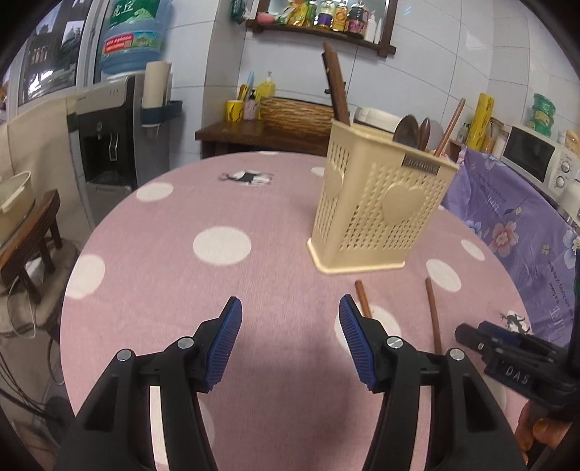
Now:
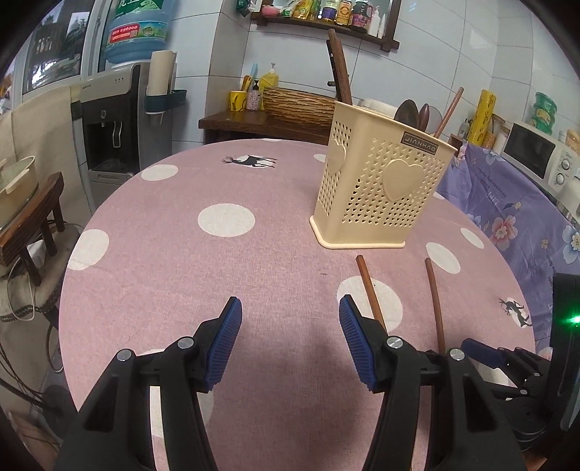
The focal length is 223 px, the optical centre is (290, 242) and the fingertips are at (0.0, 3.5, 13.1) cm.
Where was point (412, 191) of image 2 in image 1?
[412, 213]
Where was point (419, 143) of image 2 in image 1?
[420, 165]
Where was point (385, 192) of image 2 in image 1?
[385, 216]
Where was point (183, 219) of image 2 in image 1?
[179, 245]
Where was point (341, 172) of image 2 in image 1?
[338, 198]
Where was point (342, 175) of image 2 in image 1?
[339, 201]
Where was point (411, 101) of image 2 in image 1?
[412, 117]
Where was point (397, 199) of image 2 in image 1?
[397, 222]
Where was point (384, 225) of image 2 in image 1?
[384, 248]
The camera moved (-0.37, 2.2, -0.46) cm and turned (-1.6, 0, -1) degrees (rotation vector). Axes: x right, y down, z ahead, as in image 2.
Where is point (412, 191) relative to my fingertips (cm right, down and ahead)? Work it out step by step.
In image 1: (412, 213)
Lens distortion: too large to triangulate
Depth: about 21.6 cm
Right of the camera: about 13.5 cm
Down from the camera: about -5.7 cm
Offset = (right, down, depth) - fingertips = (13.5, -5.7, 21.6) - (0.0, 3.5, 13.1) = (13.5, -9.2, 8.5) cm
Is that point where the fingertips would close? no
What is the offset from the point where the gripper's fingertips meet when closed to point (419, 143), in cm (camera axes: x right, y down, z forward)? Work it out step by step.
In image 1: (420, 165)
Lens distortion: too large to triangulate
Depth: about 17.4 cm
Right of the camera: about 12.5 cm
Down from the camera: about -9.6 cm
Offset = (right, down, depth) - fingertips = (12.5, -9.6, 17.4) - (0.0, 3.5, 13.1) = (12.5, -13.1, 4.3) cm
Is that point where the fingertips would close? no
